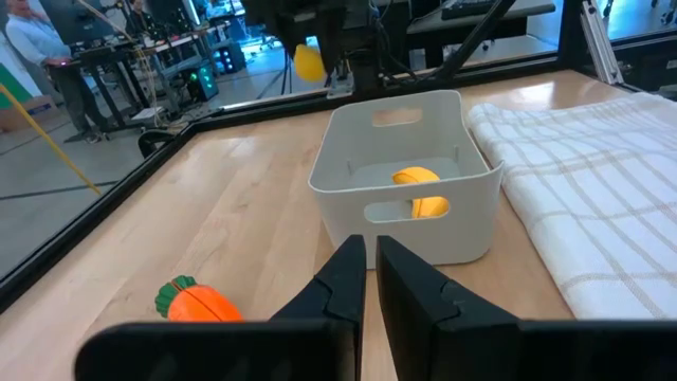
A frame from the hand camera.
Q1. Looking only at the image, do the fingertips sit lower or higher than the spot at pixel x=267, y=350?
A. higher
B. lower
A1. A.

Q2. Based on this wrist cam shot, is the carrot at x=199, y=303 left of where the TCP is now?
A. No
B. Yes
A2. B.

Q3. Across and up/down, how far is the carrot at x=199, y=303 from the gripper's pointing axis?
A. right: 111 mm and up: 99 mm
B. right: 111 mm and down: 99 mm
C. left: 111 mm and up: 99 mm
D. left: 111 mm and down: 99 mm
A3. D.

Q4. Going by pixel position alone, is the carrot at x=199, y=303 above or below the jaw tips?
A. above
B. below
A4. B.

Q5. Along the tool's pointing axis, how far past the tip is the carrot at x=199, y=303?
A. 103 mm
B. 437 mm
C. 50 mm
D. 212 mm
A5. A.

